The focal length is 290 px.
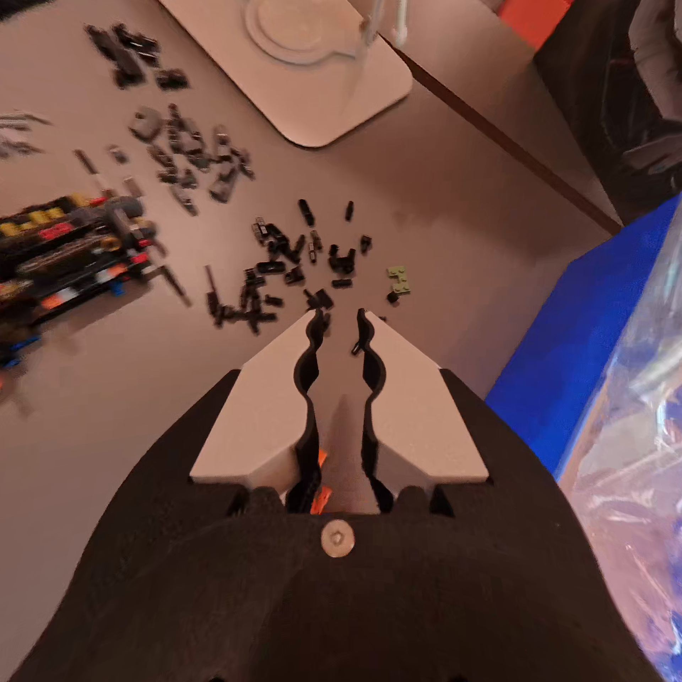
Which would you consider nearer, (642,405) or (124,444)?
(642,405)

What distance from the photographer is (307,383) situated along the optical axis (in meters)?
0.104

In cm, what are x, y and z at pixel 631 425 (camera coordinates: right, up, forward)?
(15.3, -4.4, 15.1)

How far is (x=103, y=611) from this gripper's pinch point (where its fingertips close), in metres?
0.128

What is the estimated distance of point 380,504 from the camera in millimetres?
210

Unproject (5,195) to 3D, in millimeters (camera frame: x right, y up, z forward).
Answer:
(-235, 102, 200)

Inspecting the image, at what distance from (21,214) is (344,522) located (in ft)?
0.817

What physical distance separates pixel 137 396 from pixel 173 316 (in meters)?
0.059

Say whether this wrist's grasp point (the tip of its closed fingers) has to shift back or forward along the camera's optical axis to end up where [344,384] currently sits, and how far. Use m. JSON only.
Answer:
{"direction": "forward", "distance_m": 0.070}

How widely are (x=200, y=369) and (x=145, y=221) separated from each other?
0.114m

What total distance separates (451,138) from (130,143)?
0.974 feet

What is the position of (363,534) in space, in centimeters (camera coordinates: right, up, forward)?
(0.4, -3.4, 5.0)

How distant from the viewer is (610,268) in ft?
0.732

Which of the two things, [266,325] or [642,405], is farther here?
[266,325]

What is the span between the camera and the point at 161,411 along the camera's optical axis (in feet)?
0.634

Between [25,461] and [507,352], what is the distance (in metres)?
0.358

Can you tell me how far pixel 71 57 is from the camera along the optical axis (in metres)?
0.231

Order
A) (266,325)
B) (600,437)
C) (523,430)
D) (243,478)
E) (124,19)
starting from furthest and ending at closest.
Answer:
(124,19)
(266,325)
(523,430)
(600,437)
(243,478)

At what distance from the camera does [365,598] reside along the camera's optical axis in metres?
0.043

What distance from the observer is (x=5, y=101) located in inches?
8.39

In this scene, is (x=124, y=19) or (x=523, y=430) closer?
(x=523, y=430)

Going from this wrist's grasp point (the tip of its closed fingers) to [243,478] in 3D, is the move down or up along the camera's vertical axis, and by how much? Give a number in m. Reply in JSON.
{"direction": "down", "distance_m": 0.045}

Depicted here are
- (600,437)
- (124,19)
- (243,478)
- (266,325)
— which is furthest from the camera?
(124,19)

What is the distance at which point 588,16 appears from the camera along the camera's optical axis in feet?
0.968

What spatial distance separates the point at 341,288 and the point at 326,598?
213 millimetres

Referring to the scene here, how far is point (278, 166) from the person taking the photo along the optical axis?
25.1 cm

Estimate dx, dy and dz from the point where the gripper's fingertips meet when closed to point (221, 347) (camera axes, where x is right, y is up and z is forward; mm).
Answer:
(-88, -19, 57)
